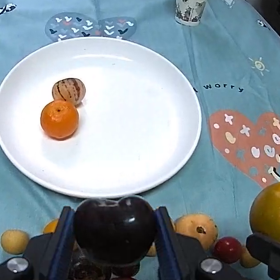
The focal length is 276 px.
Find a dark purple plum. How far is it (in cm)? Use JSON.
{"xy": [114, 229], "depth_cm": 10.6}
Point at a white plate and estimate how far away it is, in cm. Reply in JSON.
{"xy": [158, 164], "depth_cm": 31.4}
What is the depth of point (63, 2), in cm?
50.5
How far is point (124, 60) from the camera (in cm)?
39.9
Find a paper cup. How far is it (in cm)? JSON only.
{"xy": [192, 3], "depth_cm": 47.1}
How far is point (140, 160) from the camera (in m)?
0.321
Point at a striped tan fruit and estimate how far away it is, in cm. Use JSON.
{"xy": [70, 90], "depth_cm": 32.2}
